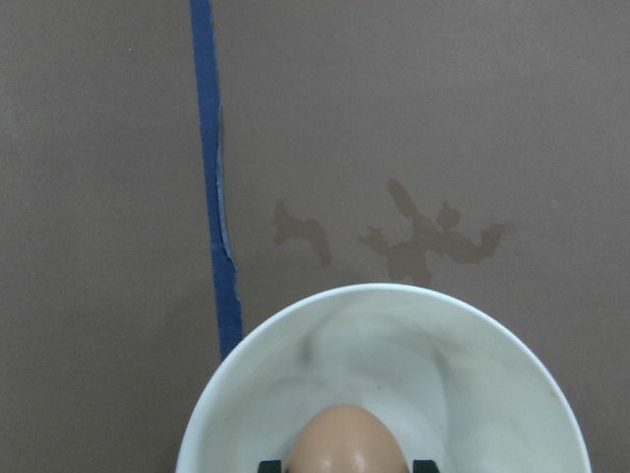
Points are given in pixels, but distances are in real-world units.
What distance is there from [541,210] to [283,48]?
132 millimetres

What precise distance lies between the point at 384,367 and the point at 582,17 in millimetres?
182

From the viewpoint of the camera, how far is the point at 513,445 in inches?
6.10

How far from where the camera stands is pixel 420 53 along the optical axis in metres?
0.205

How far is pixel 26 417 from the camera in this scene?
177mm

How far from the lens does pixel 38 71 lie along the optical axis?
7.90 inches

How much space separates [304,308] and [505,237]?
9.9 cm

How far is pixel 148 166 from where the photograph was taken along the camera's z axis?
7.66 inches

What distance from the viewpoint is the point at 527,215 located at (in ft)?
0.635

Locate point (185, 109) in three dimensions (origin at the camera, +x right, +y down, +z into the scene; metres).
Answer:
(-0.056, -0.056, 0.199)

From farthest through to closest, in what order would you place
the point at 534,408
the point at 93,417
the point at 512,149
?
1. the point at 512,149
2. the point at 93,417
3. the point at 534,408

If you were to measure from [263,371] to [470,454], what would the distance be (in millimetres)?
83

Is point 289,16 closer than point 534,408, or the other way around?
point 534,408

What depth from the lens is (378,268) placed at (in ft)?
0.620

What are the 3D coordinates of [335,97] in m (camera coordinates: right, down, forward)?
(0.009, -0.062, 0.201)

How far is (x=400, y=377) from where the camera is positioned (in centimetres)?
17.8

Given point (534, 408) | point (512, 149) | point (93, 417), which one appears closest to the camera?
point (534, 408)

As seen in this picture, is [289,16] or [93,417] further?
[289,16]

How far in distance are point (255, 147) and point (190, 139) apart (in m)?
0.028

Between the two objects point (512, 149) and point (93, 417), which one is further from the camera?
point (512, 149)

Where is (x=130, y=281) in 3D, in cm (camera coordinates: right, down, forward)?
(-7.5, 1.7, 18.6)

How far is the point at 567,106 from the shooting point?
0.663 feet

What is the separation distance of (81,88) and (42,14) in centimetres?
4.1
